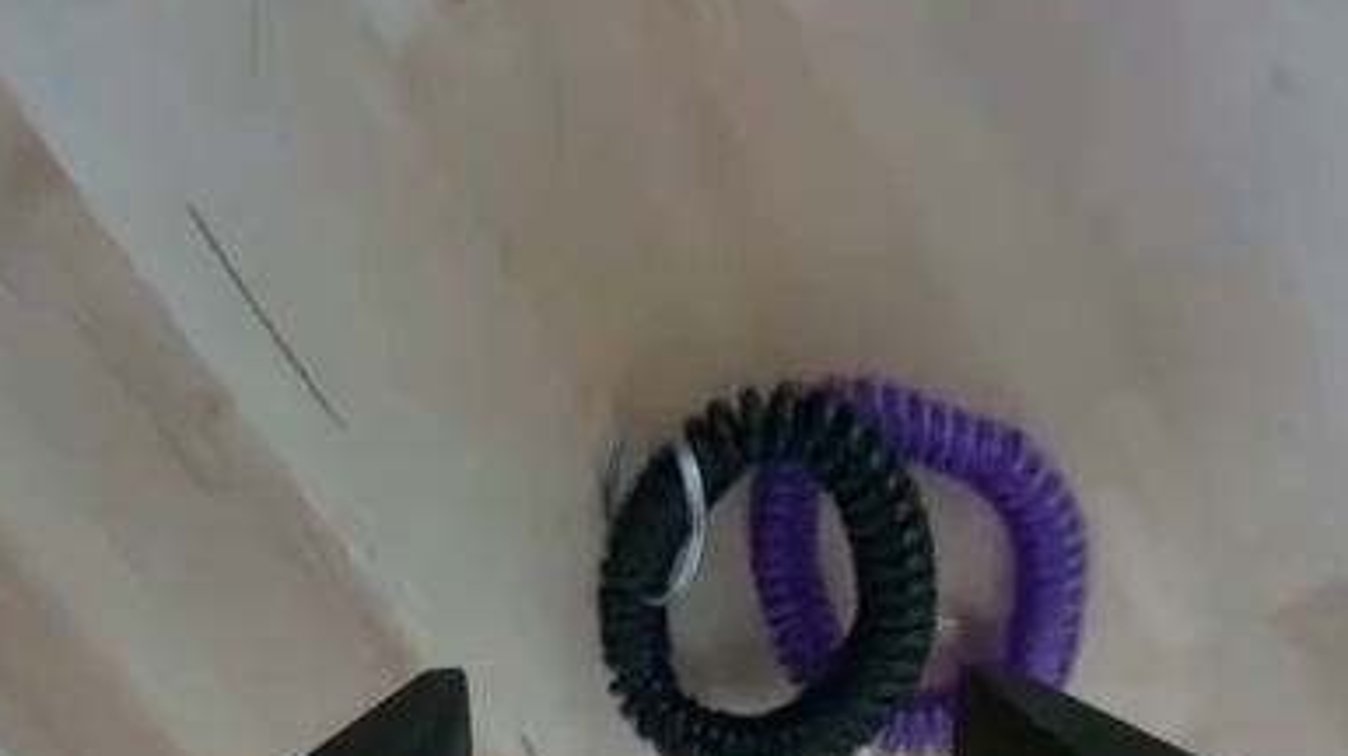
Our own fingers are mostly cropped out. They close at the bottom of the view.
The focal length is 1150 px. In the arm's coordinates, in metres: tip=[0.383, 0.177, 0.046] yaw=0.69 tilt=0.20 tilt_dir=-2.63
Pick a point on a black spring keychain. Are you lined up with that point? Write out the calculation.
Black spring keychain: at (779, 747)
Spot straight below the gripper: (776, 566)
Gap right in the picture ≈ 0.002 m
Gap up in the picture ≈ -0.025 m
Picture right, in the arm's axes = (cos(yaw), sin(yaw)) = (cos(0.69), sin(0.69)) = (0.771, 0.637)
Picture up, in the arm's axes = (-sin(yaw), cos(yaw)) = (-0.637, 0.771)
Move = gap right × picture right + gap up × picture up = 0.002 × (0.771, 0.637) + (-0.025) × (-0.637, 0.771) = (0.017, -0.018) m
Target = tip + move = (0.383, 0.177) + (0.017, -0.018) = (0.400, 0.159) m
Distance to move = √(0.017² + (-0.018)²) = 0.025 m
Lined up (within 0.02 m)? 0.025 ≥ 0.02, so no
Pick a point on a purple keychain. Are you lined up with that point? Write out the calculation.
Purple keychain: at (957, 446)
Spot straight below the gripper: (776, 566)
Gap right in the picture ≈ 0.023 m
Gap up in the picture ≈ 0.016 m
Picture right, in the arm's axes = (cos(yaw), sin(yaw)) = (cos(0.69), sin(0.69)) = (0.771, 0.637)
Picture up, in the arm's axes = (-sin(yaw), cos(yaw)) = (-0.637, 0.771)
Move = gap right × picture right + gap up × picture up = 0.023 × (0.771, 0.637) + 0.016 × (-0.637, 0.771) = (0.008, 0.027) m
Target = tip + move = (0.383, 0.177) + (0.008, 0.027) = (0.391, 0.204) m
Distance to move = √(0.008² + 0.027²) = 0.028 m
Lined up (within 0.02 m)? 0.028 ≥ 0.02, so no
